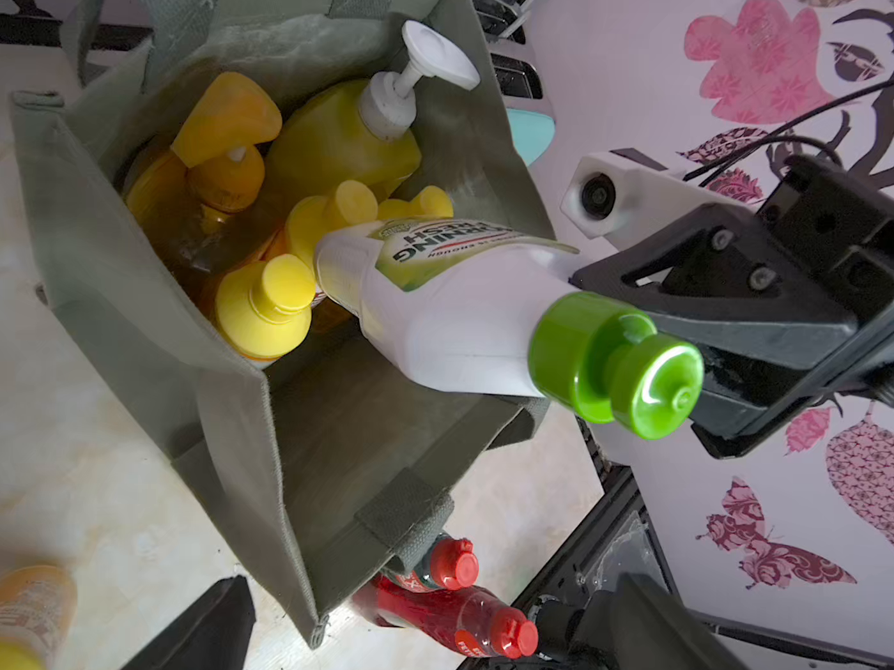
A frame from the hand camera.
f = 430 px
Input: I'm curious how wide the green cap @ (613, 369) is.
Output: 2.9 centimeters.
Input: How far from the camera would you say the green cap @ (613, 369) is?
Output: 10.6 centimeters.
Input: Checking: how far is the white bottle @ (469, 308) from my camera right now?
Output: 13.5 centimeters.
